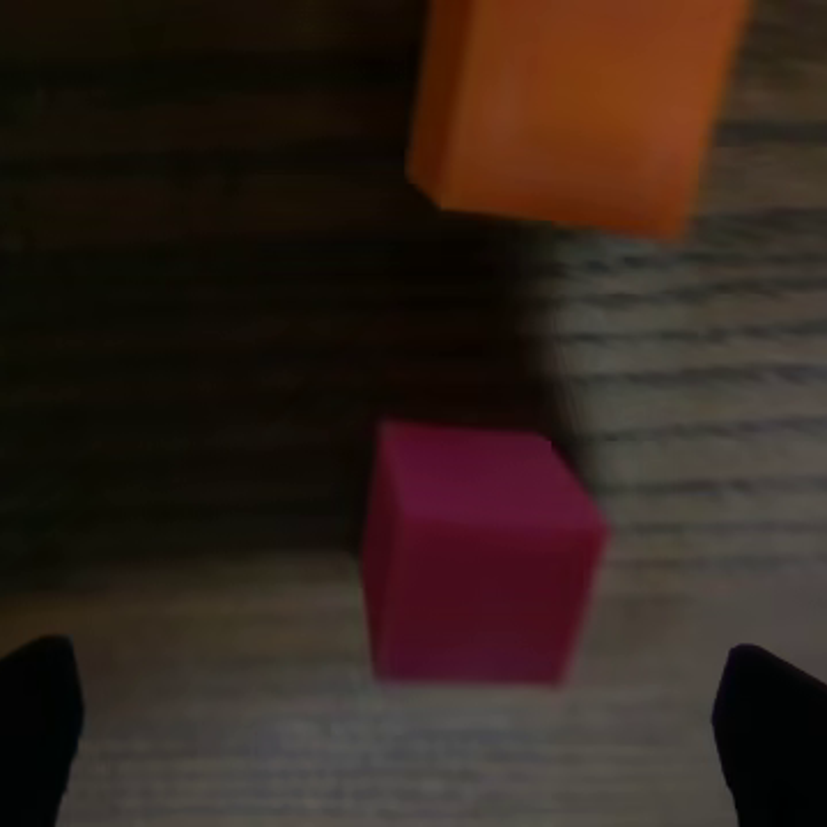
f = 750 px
Input: Taking the top-left corner as the origin, which would have the maximum y pixel coordinate, the orange cube at 577,104 or the magenta cube at 478,552?
Output: the magenta cube
Input: To move the orange cube at 577,104 closer to the middle of the picture, which way would it have to go, left or right?
Output: left
Input: Turn the image a quarter turn counterclockwise. Which of the orange cube at 577,104 or the magenta cube at 478,552 would then be further right?
Output: the magenta cube
